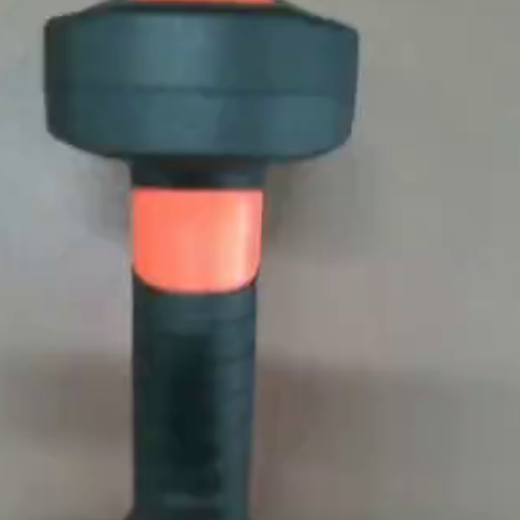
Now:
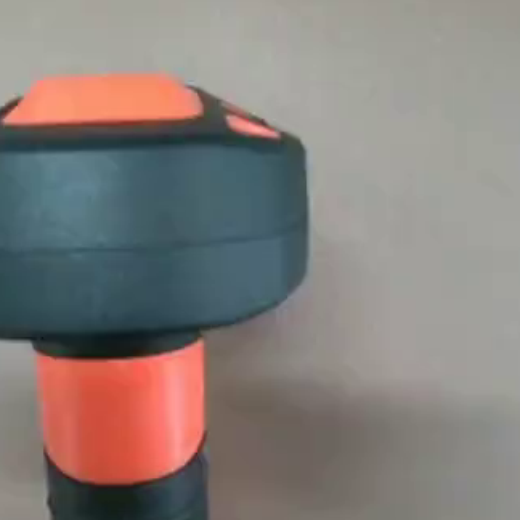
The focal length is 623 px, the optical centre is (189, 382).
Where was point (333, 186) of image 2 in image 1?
[377, 79]
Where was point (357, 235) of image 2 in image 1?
[398, 121]
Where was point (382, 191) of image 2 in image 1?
[419, 82]
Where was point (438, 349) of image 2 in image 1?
[466, 218]
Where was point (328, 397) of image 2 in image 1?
[374, 262]
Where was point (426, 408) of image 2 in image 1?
[455, 270]
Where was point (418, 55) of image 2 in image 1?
out of view
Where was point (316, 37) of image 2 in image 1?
out of view
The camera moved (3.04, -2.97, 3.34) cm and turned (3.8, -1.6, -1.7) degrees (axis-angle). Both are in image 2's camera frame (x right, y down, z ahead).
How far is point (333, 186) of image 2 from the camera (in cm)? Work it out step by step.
Match in image 1: (377, 79)
Lens distortion: small
Without the rotation = (377, 79) rotated by (-3.8, 1.6, 1.7) degrees = (399, 132)
Disparity in x = 399 - 333 = 66 px
Pixels from centre = 399 - 189 = 210 px
Depth = (focal length * move right - pixels from centre * move ahead) / disparity = (623 * 3.04 - 210 * 3.34) / 66 = (1893.92 - 701.4) / 66 = 1192.52 / 66 = 18.1 cm
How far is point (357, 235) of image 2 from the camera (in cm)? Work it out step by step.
Match in image 1: (398, 121)
Lens distortion: small
Without the rotation = (398, 121) rotated by (-3.8, 1.6, 1.7) degrees = (419, 172)
Disparity in y = 172 - 235 = -63 px
Pixels from centre = 172 - 382 = -210 px
Depth = (focal length * move down - pixels from centre * move ahead) / disparity = (623 * (-2.97) - (-210) * 3.34) / (-63) = (-1850.31 - (-701.4)) / (-63) = -1148.91 / (-63) = 18.2 cm
